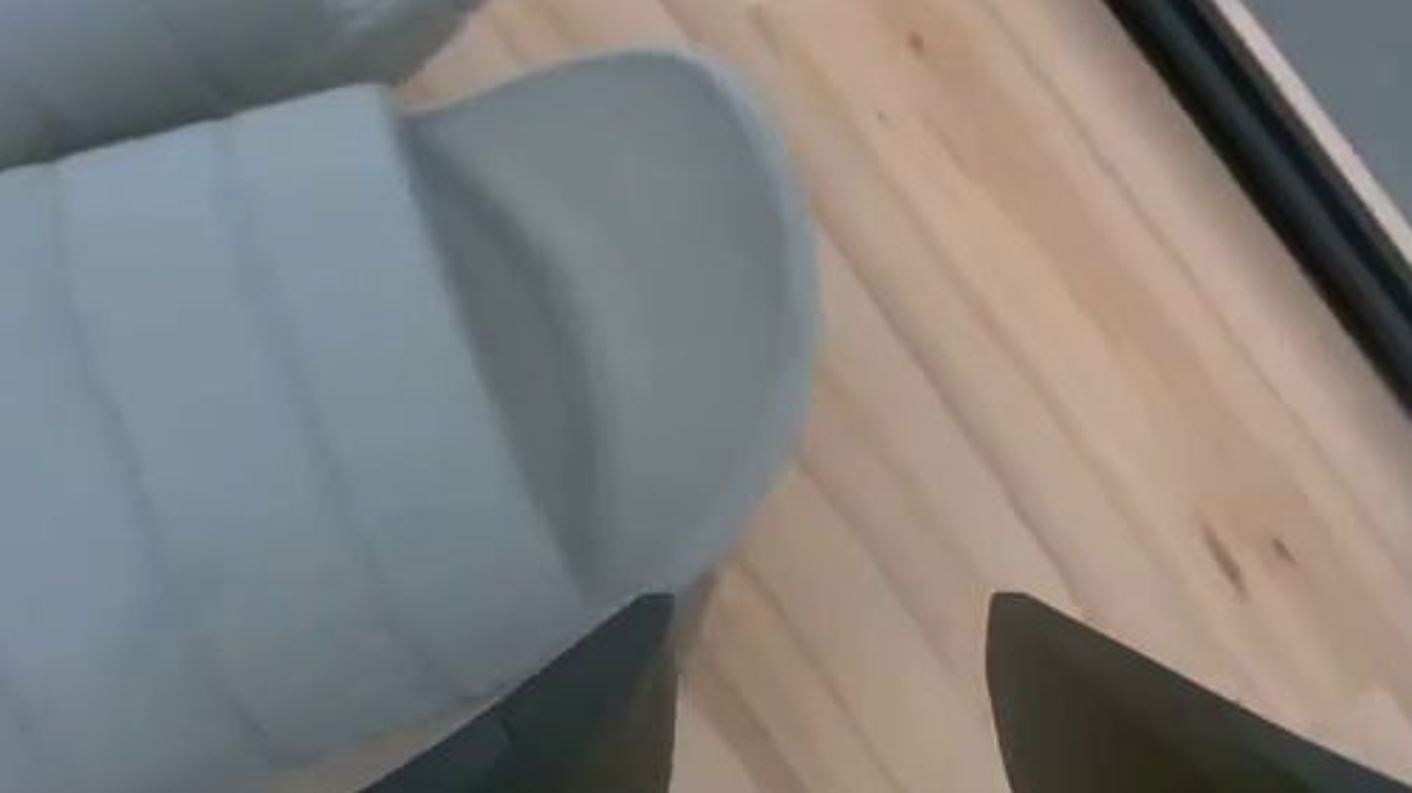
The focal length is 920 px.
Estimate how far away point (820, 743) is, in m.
0.314
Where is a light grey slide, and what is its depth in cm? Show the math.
Position in the image: (334, 393)
Endpoints: (237, 117), (386, 729)
Apparent size = sqrt((386 - 237)**2 + (729 - 117)**2) = 630 px
True size ~ 9.2 cm
Depth = focal length * true size / apparent size = 920 * 9.2 / 630 = 13.4 cm
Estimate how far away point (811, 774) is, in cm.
31.3
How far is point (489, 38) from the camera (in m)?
0.332
